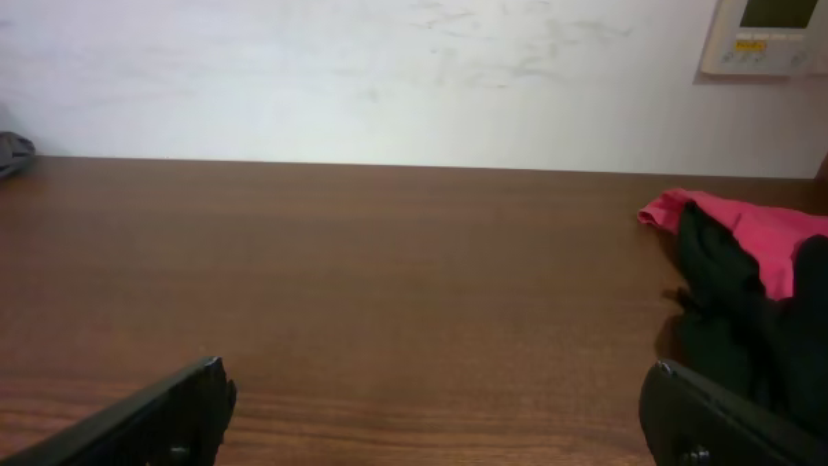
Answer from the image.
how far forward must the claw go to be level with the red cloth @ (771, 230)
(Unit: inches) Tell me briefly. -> About 11.3 in, forward only.
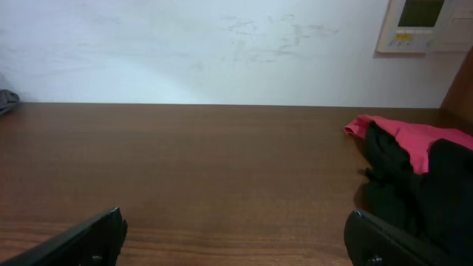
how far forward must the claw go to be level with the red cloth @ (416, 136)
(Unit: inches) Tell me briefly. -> About 11.4 in, forward only.
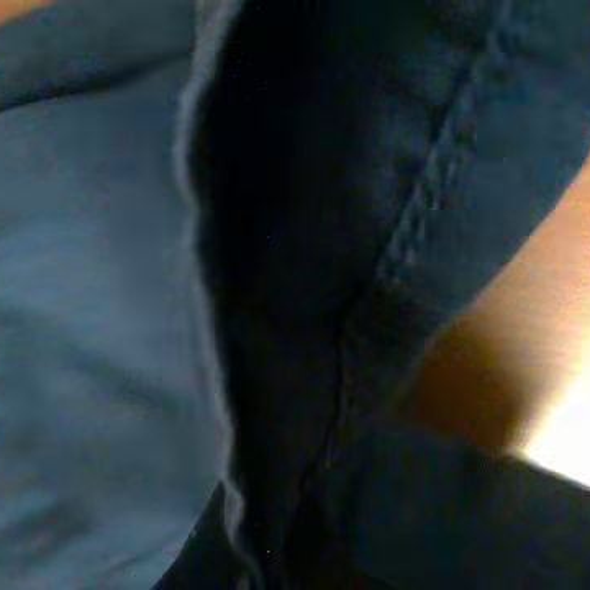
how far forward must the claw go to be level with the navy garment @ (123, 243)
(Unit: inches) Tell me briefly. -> About 5.1 in, forward only.
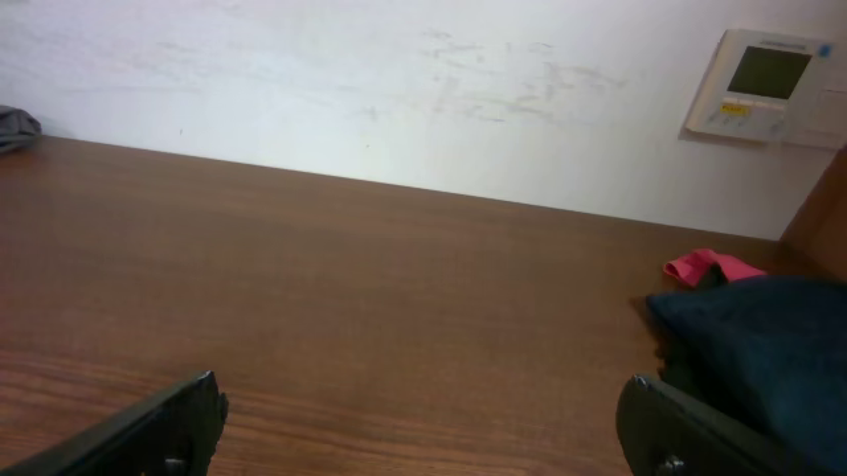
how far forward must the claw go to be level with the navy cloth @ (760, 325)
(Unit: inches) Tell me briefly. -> About 8.8 in, forward only.
